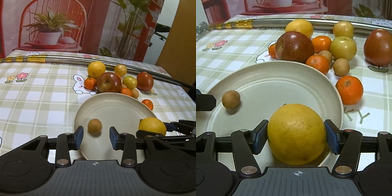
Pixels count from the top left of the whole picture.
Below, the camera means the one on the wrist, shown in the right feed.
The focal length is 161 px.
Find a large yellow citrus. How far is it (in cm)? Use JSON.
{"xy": [297, 133], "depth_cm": 10.9}
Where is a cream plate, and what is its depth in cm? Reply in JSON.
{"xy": [272, 85], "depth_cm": 24.9}
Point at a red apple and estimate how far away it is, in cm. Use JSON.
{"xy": [294, 47], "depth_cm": 25.1}
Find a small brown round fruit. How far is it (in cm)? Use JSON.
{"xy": [230, 99], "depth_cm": 20.9}
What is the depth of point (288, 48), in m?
0.252
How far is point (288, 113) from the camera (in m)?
0.118
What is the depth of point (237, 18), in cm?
63.1
